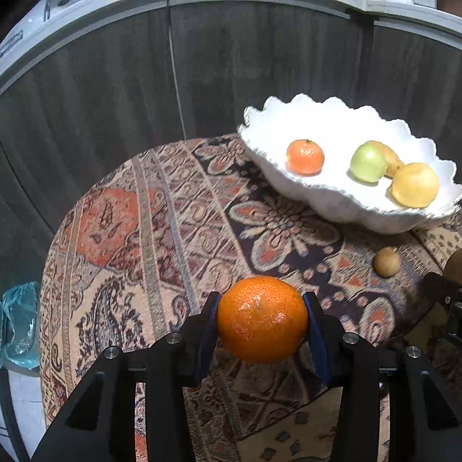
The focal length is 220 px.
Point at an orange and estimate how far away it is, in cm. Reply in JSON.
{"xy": [261, 315], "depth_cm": 9.1}
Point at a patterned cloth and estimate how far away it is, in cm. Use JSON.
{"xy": [186, 220], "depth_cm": 21.4}
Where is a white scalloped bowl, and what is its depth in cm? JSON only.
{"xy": [340, 129], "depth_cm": 30.4}
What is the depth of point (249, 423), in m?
0.105
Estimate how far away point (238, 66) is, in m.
0.318
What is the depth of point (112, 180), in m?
0.266
